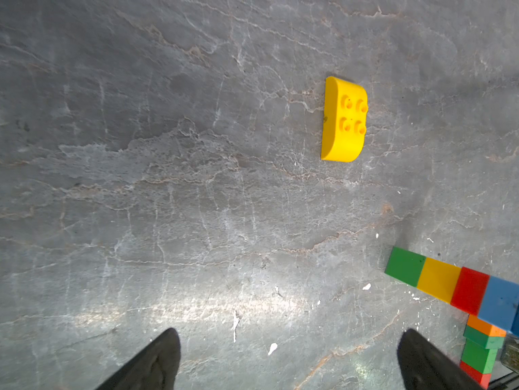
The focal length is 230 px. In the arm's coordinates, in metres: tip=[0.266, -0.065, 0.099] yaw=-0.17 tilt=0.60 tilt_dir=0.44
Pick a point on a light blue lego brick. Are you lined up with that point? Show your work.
Light blue lego brick: pixel (501, 300)
Where the gripper would land if lowered vertically: (232, 263)
Error right in the picture ~ 0.167 m
Error up in the picture ~ -0.023 m
Picture right, in the arm's axes = (cos(yaw), sin(yaw)) = (cos(-0.17), sin(-0.17)) = (0.986, -0.169)
Picture up, in the arm's axes = (-sin(yaw), cos(yaw)) = (0.169, 0.986)
Move = error right * picture right + error up * picture up = 0.167 * (0.986, -0.169) + (-0.023) * (0.169, 0.986) = (0.161, -0.051) m
Goal = tip + move = (0.266, -0.065) + (0.161, -0.051) = (0.427, -0.116) m
Distance to move = sqrt(0.161**2 + (-0.051)**2) = 0.169 m
Lined up (within 0.02 m)? 0.169 >= 0.02, so no
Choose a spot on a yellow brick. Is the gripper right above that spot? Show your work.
Yellow brick: pixel (439, 276)
Where the gripper would land if lowered vertically: (232, 263)
Error right in the picture ~ 0.177 m
Error up in the picture ~ -0.025 m
Picture right, in the arm's axes = (cos(yaw), sin(yaw)) = (cos(-0.17), sin(-0.17)) = (0.986, -0.169)
Picture up, in the arm's axes = (-sin(yaw), cos(yaw)) = (0.169, 0.986)
Move = error right * picture right + error up * picture up = 0.177 * (0.986, -0.169) + (-0.025) * (0.169, 0.986) = (0.170, -0.055) m
Goal = tip + move = (0.266, -0.065) + (0.170, -0.055) = (0.436, -0.120) m
Distance to move = sqrt(0.170**2 + (-0.055)**2) = 0.179 m
Lined up (within 0.02 m)? 0.179 >= 0.02, so no
